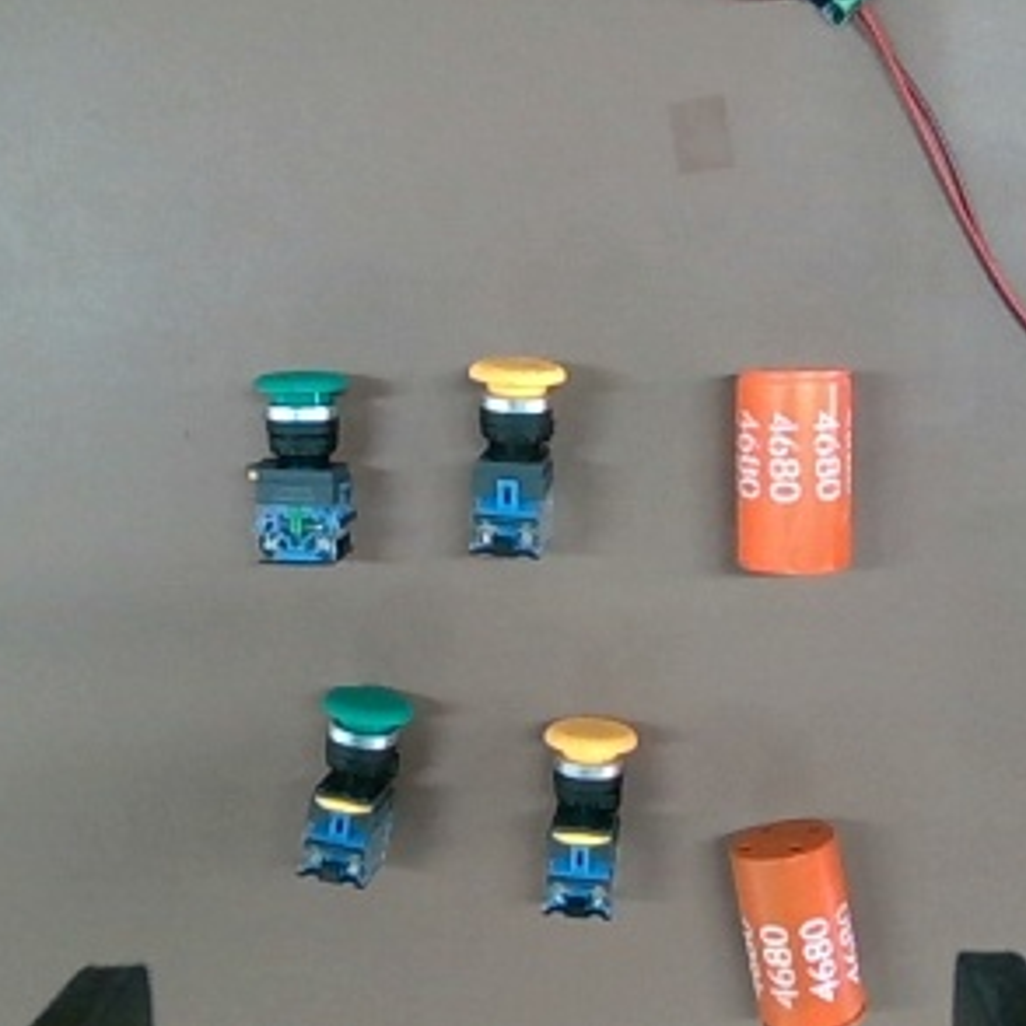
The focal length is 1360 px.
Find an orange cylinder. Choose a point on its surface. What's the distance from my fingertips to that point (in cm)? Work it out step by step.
Where the fingertips would meet: pixel (563, 990), depth ≈ 16.4 cm
Orange cylinder: pixel (789, 873), depth ≈ 54.5 cm
Forward = object depth - fingertip depth = 54.5 - 16.4 = 38.1 cm
Right of the fingertips ≈ 6.7 cm
Down from the fingertips ≈ 9.7 cm
Distance = √(forward² + right² + down²) = √(38.1² + 6.7² + 9.7²) = 39.9 cm
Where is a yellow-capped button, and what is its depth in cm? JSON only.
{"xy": [586, 740], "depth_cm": 56.1}
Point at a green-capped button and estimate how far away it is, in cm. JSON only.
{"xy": [369, 709], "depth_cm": 56.7}
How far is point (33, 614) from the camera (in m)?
0.591
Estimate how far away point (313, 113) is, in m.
0.565
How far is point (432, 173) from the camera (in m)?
0.566
